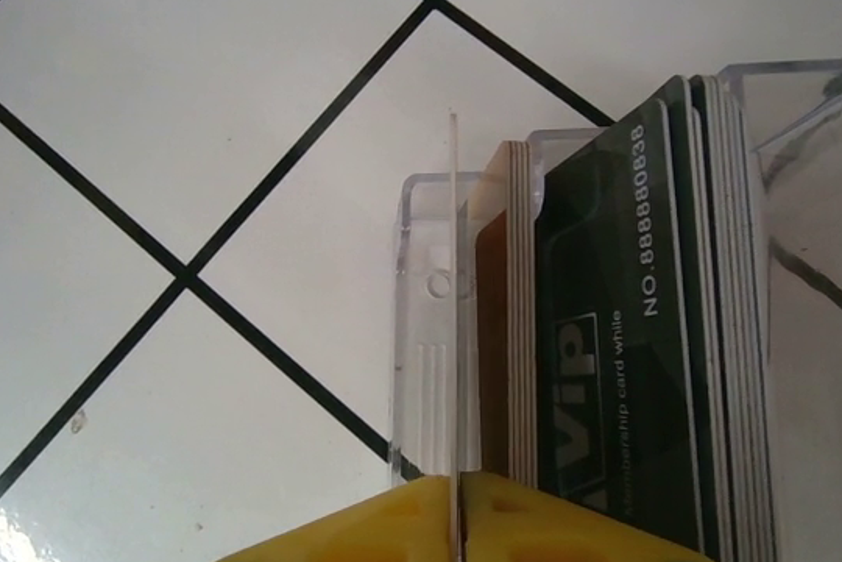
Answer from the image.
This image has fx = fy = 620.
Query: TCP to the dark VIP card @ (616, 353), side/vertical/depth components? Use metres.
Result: right 0.022 meters / up 0.024 meters / forward 0.005 meters
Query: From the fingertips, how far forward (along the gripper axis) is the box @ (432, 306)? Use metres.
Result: 0.065 meters
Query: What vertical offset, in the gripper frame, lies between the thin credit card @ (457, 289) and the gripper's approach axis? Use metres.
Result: up 0.003 meters
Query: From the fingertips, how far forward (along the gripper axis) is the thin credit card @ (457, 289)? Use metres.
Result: 0.065 meters
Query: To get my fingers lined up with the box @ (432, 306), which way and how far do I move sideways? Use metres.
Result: left 0.005 meters
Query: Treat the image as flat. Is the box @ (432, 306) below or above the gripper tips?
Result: above
